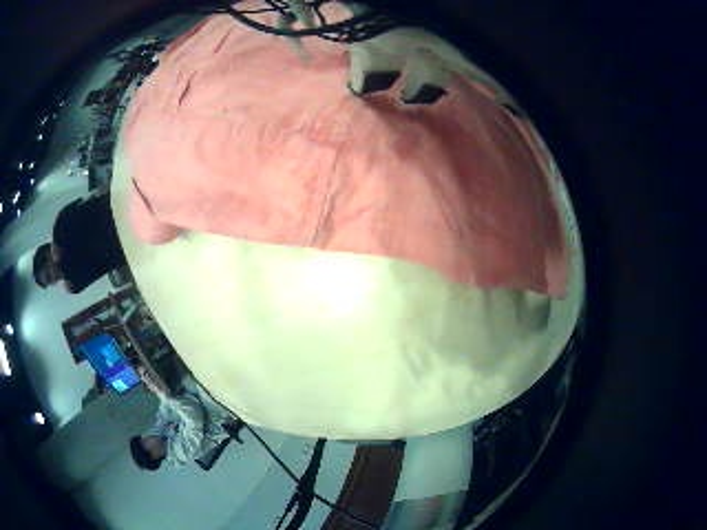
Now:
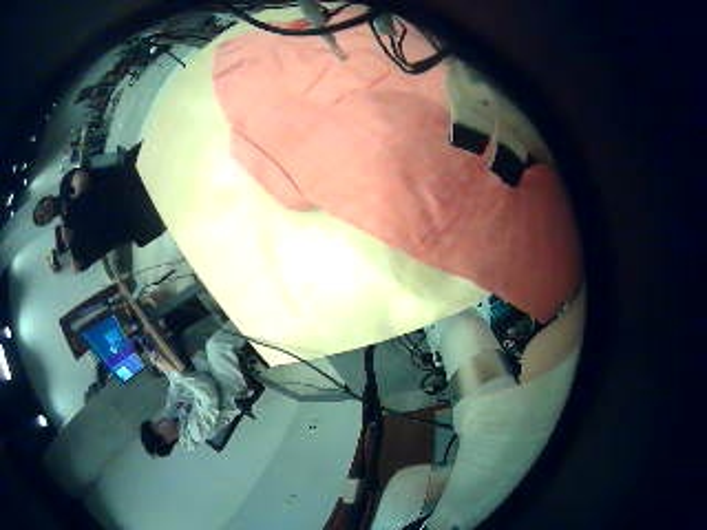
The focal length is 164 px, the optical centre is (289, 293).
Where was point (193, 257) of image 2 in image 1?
[152, 308]
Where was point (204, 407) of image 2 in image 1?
[188, 430]
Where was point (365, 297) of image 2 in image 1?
[306, 405]
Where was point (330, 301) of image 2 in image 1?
[269, 396]
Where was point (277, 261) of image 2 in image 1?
[210, 343]
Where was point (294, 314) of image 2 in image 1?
[239, 393]
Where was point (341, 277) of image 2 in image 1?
[274, 380]
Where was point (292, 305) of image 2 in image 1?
[235, 385]
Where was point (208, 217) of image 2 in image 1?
[152, 277]
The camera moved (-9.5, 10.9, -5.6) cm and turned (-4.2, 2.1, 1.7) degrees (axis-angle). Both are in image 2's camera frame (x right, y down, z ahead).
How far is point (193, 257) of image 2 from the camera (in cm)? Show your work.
In image 1: (152, 308)
Lens distortion: too large to triangulate
Depth ≈ 35.6 cm
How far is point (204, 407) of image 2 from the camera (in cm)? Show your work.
In image 1: (188, 430)
Lens distortion: too large to triangulate
Depth ≈ 82.5 cm
